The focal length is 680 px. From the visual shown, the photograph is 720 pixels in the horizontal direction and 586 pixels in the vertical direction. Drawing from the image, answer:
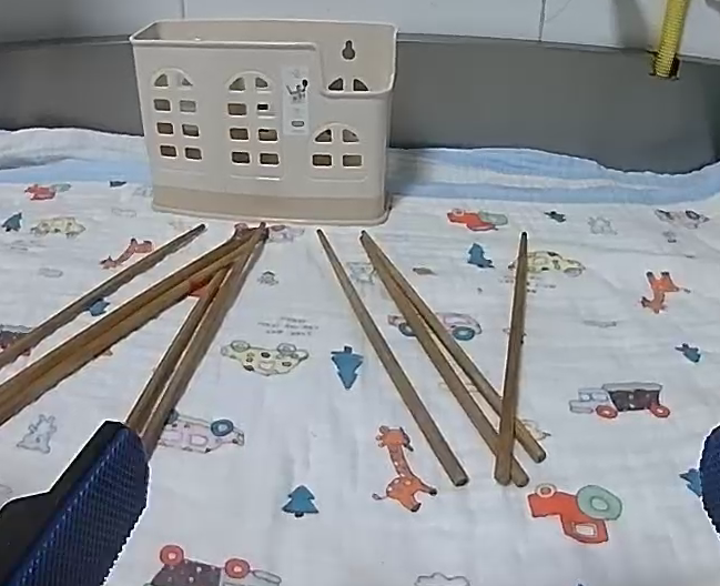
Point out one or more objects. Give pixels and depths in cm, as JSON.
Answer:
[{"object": "beige utensil holder", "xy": [265, 131], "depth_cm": 48.5}]

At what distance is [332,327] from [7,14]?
477mm

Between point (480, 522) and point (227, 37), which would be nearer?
point (480, 522)

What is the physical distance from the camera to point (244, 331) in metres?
0.417

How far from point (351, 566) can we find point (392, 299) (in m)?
0.203

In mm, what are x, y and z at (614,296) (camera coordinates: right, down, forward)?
(173, 4, 445)

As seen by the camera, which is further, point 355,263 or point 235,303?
point 355,263

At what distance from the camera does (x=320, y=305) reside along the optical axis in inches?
17.19

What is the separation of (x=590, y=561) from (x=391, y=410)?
0.133 m

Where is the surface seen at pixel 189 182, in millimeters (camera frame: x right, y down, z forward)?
(-135, -85, 521)

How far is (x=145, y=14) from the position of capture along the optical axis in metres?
0.582

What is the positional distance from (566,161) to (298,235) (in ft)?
0.903

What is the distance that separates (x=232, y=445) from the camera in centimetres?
34.1

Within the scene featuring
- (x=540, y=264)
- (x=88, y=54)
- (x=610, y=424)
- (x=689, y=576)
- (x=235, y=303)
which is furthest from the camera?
(x=88, y=54)

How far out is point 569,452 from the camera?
334 mm

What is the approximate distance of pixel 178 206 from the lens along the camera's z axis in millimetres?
536

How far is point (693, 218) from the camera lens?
54.1cm

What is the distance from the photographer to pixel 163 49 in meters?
0.457
